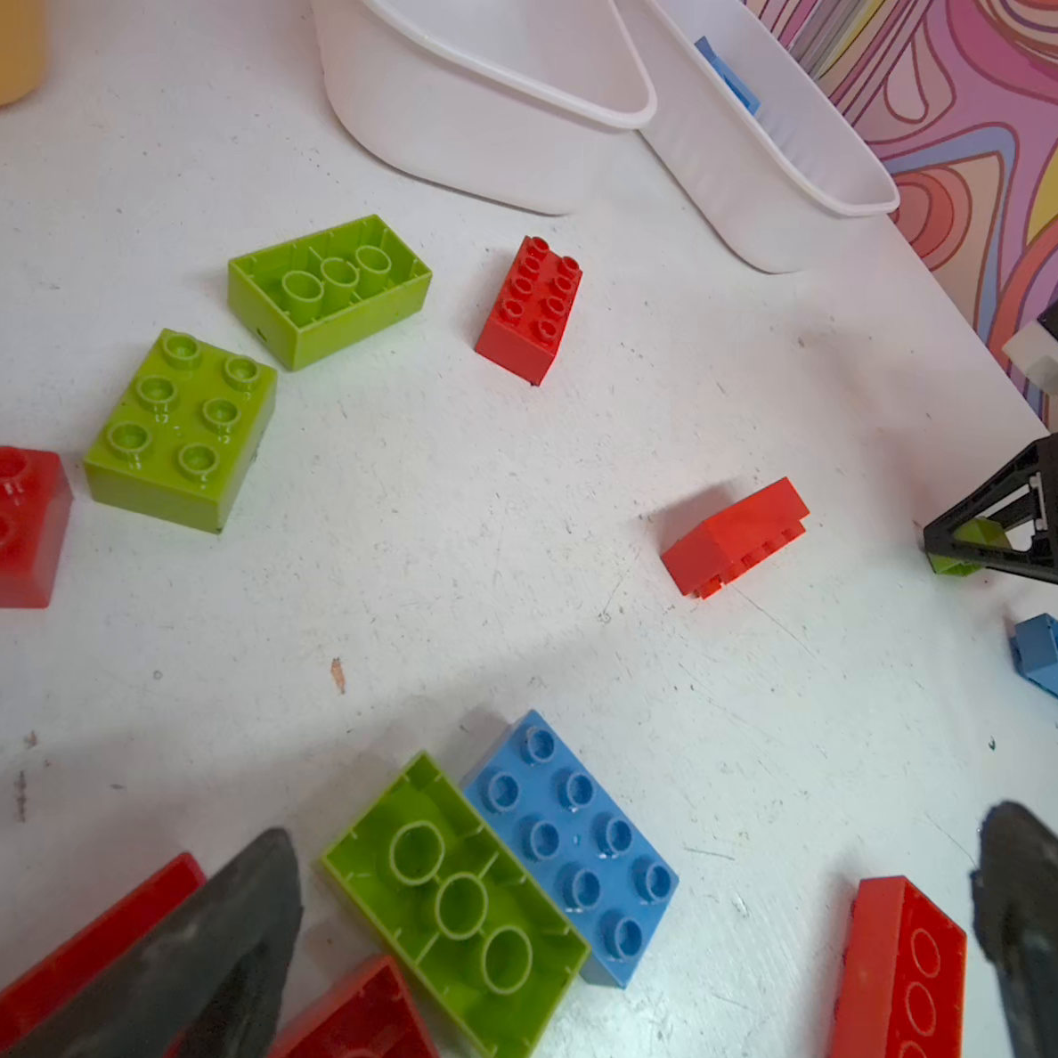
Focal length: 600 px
- If paint floods the photo upward from the bottom, does the green lego near (170,454) stay clear of it longer than the blue brick near (533,788)?
- yes
- In image terms, which way, left or right, should the gripper shift to go from the green brick near (473,925) over to the green lego near (170,454)?
- left
- Treating the picture as a map oriented with south at the top, which is further south: the green lego near (170,454) or the green brick near (473,925)?
- the green lego
- If someone looked at this image through the back of the sheet, on which side of the green lego near (170,454) would they see the blue brick near (533,788), right or left?
- left
